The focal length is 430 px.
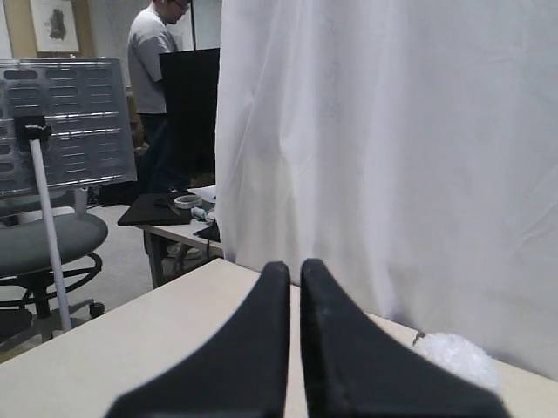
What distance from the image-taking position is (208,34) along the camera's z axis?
3885 millimetres

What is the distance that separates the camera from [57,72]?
92.0 cm

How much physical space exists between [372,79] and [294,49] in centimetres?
15.2

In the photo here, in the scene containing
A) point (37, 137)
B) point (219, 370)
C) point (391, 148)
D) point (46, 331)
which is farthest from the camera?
point (46, 331)

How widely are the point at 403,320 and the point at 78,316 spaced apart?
181.6 cm

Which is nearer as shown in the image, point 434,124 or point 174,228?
point 434,124

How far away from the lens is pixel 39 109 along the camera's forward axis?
36.18 inches

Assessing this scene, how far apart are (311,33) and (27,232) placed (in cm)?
136.7

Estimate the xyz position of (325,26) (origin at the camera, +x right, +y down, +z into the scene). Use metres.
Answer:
(0.081, -0.278, 0.727)

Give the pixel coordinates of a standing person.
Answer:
(150, 61)

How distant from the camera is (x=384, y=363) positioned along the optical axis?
0.066 m

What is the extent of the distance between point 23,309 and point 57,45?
11.903 ft

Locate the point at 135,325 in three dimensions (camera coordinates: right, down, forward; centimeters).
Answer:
(-27.7, 26.2, 84.4)

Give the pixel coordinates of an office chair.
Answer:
(44, 245)

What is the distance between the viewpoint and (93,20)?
15.255 ft

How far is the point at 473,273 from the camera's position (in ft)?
2.396

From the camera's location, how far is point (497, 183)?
65.9 centimetres

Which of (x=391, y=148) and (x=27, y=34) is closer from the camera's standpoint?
(x=391, y=148)

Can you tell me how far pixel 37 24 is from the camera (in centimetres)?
450.9
